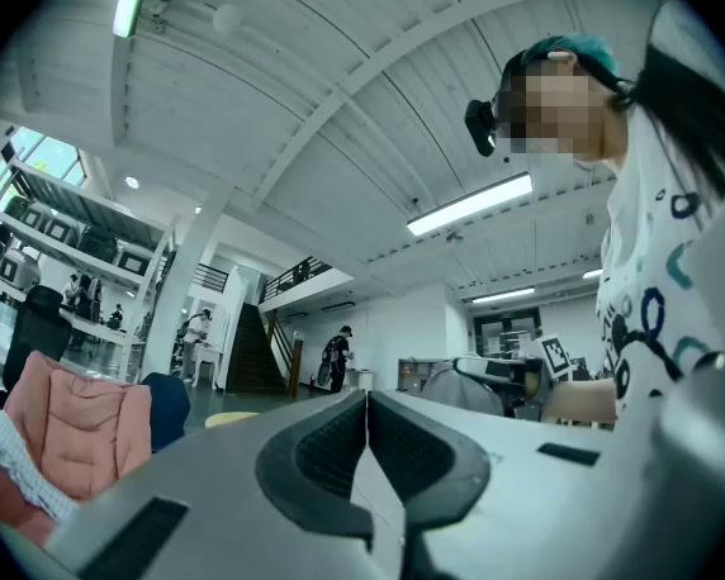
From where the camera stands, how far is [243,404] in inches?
99.78

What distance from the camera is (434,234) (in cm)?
260.2

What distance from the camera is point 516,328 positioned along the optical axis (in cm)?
443.8

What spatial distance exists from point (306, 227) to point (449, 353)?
10.572 feet

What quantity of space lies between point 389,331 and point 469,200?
3161mm

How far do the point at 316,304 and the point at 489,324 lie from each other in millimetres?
5162

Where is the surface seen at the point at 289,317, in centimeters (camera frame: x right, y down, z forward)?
(-244.5, 90.6, 616.1)

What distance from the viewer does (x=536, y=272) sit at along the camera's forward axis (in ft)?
10.247

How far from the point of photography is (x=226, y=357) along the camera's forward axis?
10.261 feet

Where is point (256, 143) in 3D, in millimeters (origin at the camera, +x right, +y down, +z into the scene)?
(-1023, -1425, 1471)

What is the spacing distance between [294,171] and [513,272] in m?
4.145

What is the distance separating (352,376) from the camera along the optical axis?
4.084 metres

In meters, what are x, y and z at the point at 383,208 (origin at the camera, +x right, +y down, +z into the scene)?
(0.253, -1.005, 2.243)

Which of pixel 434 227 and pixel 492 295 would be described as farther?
pixel 492 295

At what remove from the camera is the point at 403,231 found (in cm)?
259.4

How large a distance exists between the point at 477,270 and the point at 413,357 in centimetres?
210.1

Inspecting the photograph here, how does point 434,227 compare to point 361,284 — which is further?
point 361,284

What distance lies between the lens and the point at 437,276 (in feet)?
12.190

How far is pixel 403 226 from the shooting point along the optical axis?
249.8 centimetres

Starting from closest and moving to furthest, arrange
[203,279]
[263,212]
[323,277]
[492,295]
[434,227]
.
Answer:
1. [434,227]
2. [263,212]
3. [492,295]
4. [323,277]
5. [203,279]

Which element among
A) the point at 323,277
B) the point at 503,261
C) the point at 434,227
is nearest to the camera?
the point at 434,227

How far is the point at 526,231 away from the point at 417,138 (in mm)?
2105

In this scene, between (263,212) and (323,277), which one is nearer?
(263,212)
